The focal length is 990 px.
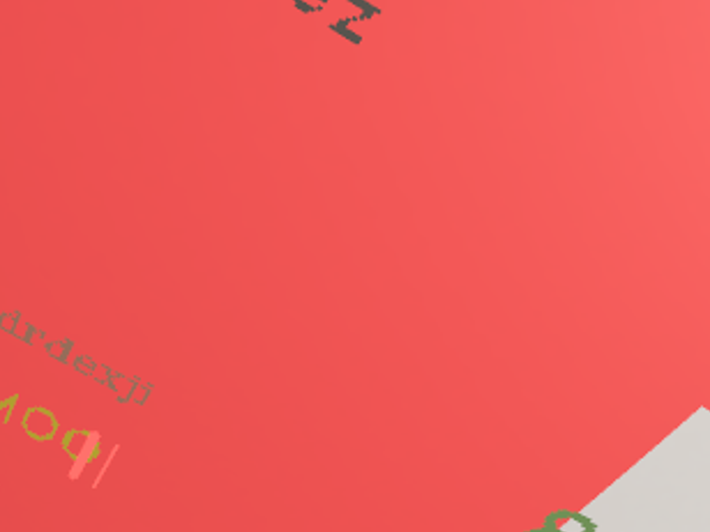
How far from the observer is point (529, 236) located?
41 mm

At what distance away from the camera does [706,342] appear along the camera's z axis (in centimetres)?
4.3

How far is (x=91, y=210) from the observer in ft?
0.144

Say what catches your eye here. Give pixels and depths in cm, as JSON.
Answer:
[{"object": "box", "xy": [542, 291], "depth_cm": 4.3}]

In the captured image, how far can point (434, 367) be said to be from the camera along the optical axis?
0.046 meters
